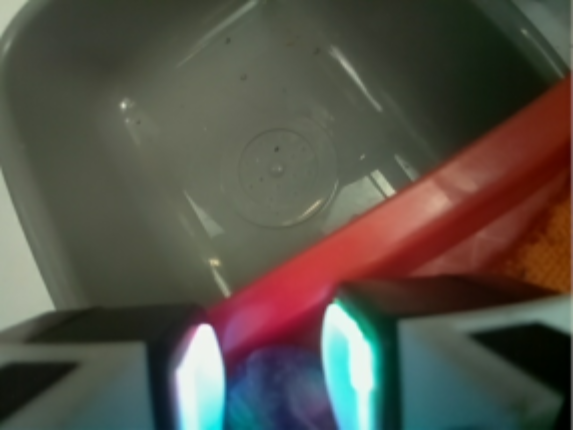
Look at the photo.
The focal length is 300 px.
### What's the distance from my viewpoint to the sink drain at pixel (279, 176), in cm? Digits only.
15.0

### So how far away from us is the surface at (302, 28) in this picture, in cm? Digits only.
15.5

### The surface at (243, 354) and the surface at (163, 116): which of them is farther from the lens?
surface at (163, 116)

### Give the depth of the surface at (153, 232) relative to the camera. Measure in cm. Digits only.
14.6

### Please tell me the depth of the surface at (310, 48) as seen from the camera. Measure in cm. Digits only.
15.4

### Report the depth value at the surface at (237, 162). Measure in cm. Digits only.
15.4

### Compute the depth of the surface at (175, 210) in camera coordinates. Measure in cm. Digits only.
15.2

